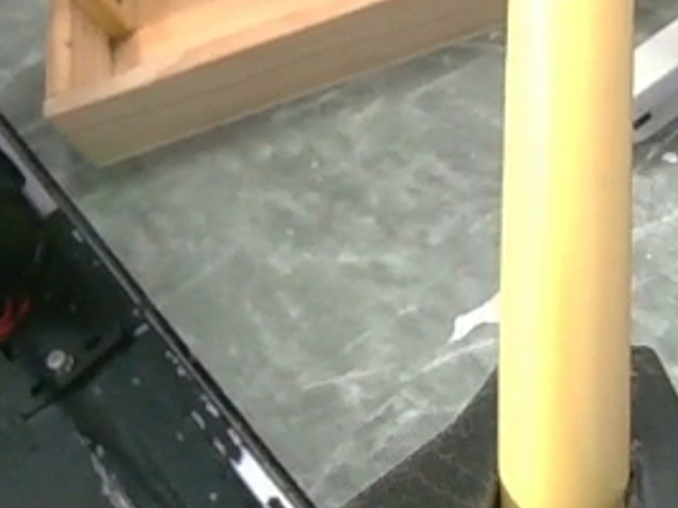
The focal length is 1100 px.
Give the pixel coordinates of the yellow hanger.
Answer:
(570, 1)

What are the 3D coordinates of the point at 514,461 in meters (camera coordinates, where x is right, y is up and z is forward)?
(0.014, -0.017, 0.091)

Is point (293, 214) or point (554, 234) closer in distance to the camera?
point (554, 234)

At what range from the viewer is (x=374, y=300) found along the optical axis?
0.607 metres

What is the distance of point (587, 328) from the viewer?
0.089 m

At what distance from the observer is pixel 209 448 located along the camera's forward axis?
0.602 meters

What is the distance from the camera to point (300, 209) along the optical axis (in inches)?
25.82

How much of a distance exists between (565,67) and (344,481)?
0.490 meters

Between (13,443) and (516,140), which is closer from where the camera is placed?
(516,140)

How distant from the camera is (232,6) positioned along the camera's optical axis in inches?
29.67

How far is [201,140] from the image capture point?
0.710m

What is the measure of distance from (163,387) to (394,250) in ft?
0.461

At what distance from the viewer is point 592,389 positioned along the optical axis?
8.8 cm

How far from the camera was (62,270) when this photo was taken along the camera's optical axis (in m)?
0.685

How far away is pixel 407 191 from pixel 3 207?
0.703ft

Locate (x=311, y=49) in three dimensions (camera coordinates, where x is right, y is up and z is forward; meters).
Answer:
(-0.013, 0.119, 0.664)
